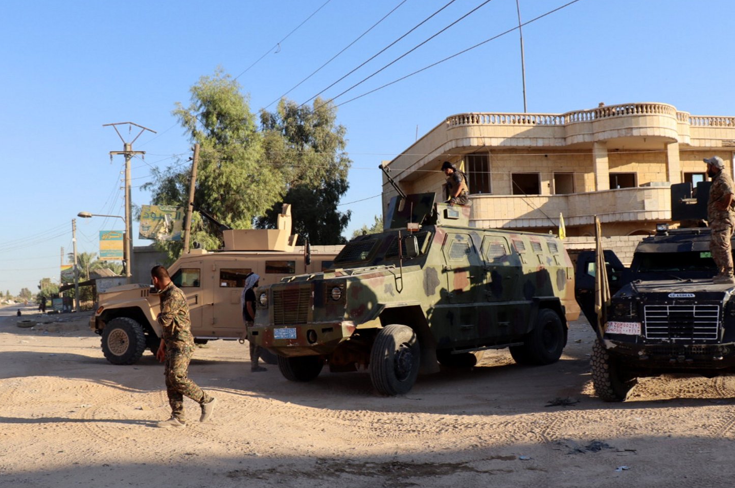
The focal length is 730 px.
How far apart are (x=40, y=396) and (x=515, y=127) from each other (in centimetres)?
2039

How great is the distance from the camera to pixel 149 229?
25.6 metres

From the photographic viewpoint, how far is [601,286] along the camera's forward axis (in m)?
8.10

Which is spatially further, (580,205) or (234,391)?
(580,205)

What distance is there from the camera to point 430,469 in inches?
217

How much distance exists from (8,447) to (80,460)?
1.02 metres

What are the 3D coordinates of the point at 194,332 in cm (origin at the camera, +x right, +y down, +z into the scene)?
(-308, 158, 1292)

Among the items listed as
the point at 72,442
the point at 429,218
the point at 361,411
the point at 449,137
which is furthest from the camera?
the point at 449,137

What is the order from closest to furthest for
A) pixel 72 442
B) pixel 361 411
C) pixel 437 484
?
1. pixel 437 484
2. pixel 72 442
3. pixel 361 411

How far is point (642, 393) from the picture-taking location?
870 cm

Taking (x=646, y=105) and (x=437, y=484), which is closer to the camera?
(x=437, y=484)

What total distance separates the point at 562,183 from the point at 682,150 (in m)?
5.46

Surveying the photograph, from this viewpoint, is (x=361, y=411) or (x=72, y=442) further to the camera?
(x=361, y=411)

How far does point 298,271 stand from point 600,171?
56.7 ft

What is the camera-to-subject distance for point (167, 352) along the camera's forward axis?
22.8 feet

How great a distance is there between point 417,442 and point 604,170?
22.5m

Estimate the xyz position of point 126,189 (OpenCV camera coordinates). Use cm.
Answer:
(-942, -212, 2833)

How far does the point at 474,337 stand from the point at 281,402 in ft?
9.96

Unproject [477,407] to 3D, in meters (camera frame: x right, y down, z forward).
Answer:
(1.24, 1.84, 8.22)

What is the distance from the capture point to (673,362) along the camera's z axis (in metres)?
7.35

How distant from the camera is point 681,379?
9491 mm

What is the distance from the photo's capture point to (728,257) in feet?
26.9

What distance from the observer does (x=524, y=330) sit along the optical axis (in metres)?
11.3
